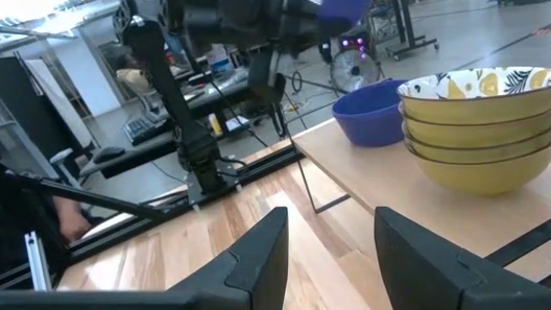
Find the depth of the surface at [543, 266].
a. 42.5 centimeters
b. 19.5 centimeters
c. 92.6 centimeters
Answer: b. 19.5 centimeters
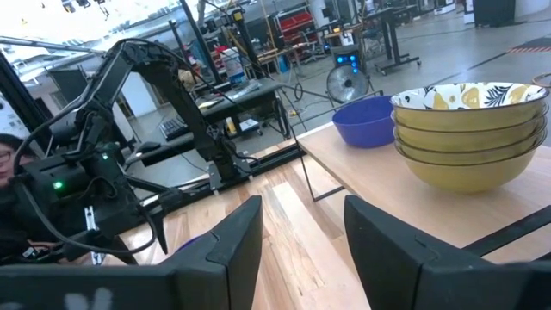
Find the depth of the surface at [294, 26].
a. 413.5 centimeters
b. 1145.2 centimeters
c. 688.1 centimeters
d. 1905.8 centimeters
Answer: a. 413.5 centimeters
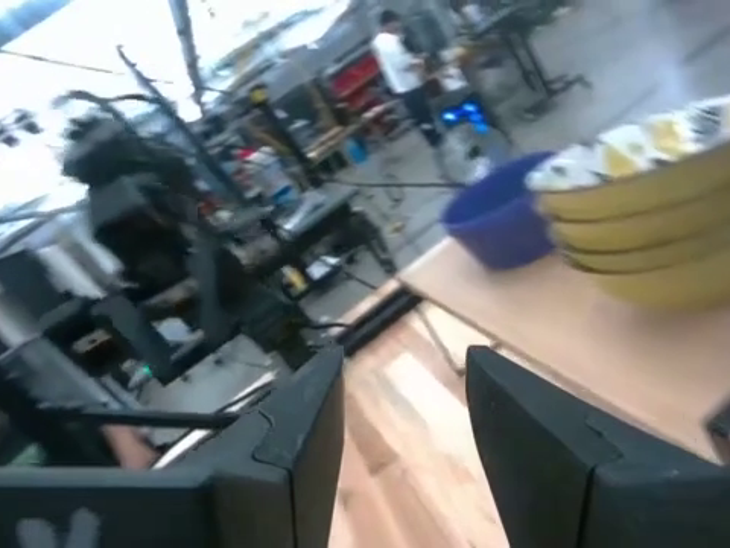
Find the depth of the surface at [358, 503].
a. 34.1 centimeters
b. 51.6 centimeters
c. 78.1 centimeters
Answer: b. 51.6 centimeters
